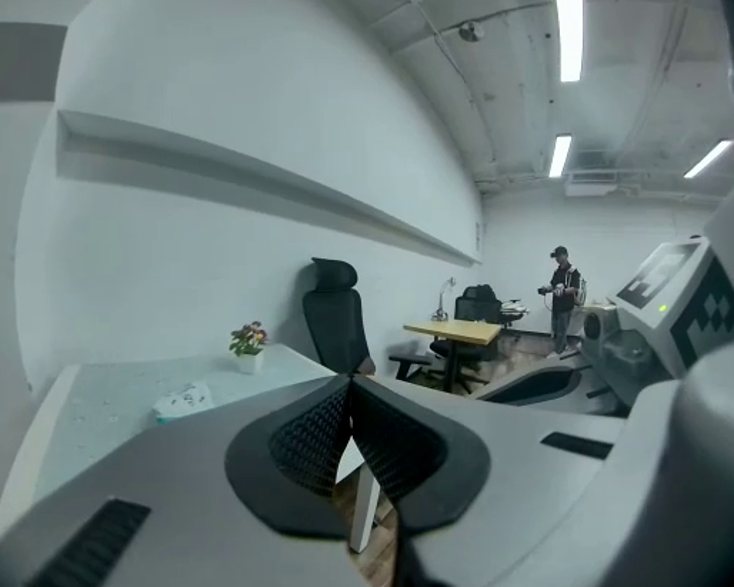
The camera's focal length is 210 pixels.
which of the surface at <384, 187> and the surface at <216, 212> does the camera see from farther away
surface at <384, 187>

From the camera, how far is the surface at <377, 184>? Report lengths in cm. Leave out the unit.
123.6

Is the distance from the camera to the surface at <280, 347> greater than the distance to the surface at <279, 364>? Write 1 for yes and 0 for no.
1

